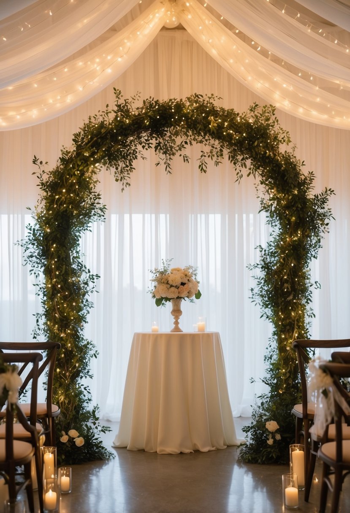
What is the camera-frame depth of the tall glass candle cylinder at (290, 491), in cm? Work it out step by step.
Edges: (289, 473), (291, 508)
Physical span across the line of sight: about 22.9 cm
Apparent span = sqrt((291 - 289)^2 + (508 - 473)^2) = 35 px
Focal length: about 540 px
Depth = focal length * physical span / apparent span = 540 * 22.9 / 35 = 353.3 cm
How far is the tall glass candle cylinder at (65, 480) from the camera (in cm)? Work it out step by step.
Edges: (64, 466), (64, 494)
Physical span across the line of sight: about 19.5 cm
Apparent span = 494 - 466 = 28 px
Depth = focal length * physical span / apparent span = 540 * 19.5 / 28 = 376.1 cm
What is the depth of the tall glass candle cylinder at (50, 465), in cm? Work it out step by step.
Edges: (48, 446), (50, 478)
Physical span across the line of sight: about 22.7 cm
Apparent span = sqrt((50 - 48)^2 + (478 - 446)^2) = 32 px
Depth = focal length * physical span / apparent span = 540 * 22.7 / 32 = 383.1 cm
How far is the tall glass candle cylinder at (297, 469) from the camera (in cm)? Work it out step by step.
Edges: (298, 444), (299, 489)
Physical span across the line of sight: about 32.1 cm
Apparent span = sqrt((299 - 298)^2 + (489 - 444)^2) = 45 px
Depth = focal length * physical span / apparent span = 540 * 32.1 / 45 = 385.2 cm
